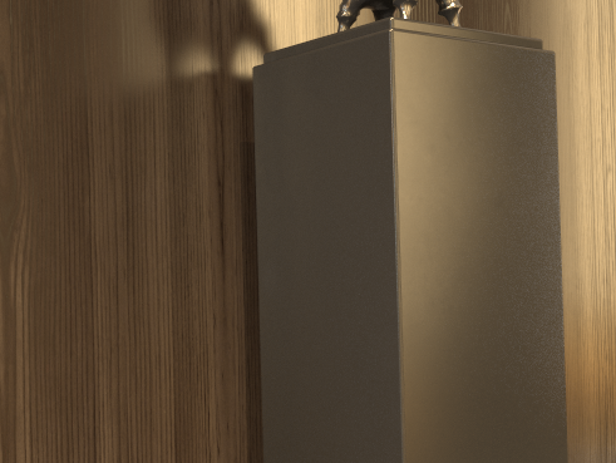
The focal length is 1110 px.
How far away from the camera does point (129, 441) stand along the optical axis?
121cm

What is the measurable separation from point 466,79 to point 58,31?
1.41ft

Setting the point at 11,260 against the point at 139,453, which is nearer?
the point at 11,260

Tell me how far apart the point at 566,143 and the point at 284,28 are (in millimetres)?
530

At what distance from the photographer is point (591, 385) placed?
1674 millimetres

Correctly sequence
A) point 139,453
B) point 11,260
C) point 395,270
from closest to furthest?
point 395,270
point 11,260
point 139,453

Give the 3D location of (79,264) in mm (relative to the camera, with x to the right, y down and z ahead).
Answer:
(-241, 35, 1180)

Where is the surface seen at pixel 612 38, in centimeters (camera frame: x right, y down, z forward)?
(48, -30, 174)

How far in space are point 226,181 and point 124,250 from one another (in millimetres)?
154

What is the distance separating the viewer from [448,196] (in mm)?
1106

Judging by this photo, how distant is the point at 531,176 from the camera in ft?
3.87

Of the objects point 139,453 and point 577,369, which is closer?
point 139,453

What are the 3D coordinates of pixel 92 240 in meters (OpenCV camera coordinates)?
(-0.23, 0.01, 1.19)

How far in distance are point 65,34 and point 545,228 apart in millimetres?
551

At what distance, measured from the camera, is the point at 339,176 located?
1.13 meters

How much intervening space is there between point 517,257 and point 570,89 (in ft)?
1.93

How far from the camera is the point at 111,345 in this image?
3.93ft

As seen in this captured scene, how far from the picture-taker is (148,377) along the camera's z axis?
1.22 meters

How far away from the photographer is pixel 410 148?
1078 mm

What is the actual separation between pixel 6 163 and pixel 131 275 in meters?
0.18

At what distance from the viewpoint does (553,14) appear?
165 centimetres

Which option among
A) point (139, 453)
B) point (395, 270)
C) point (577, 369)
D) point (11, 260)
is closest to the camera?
point (395, 270)

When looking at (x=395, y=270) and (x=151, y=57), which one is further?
(x=151, y=57)
